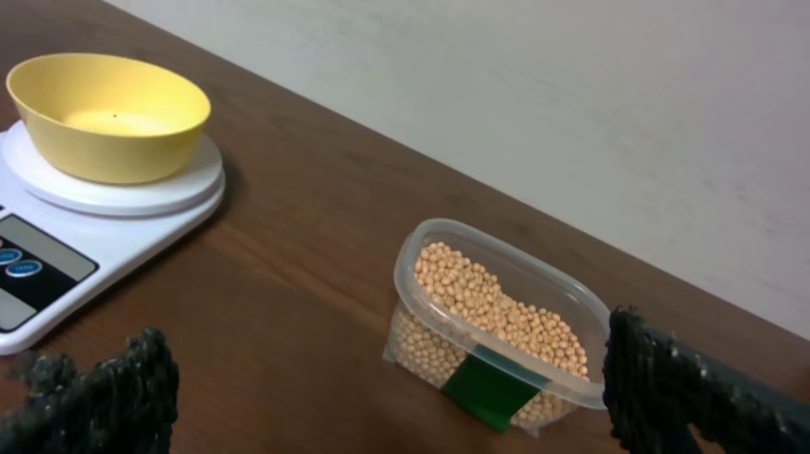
Please say whether the white digital scale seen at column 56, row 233 lies to the right of the robot's hand. (Y/N)
Answer: N
Please say whether the pale yellow bowl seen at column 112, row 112 lies to the right of the robot's hand. (Y/N)
Answer: N
Please say whether the green label lies to the right of the robot's hand. (Y/N)
Answer: Y
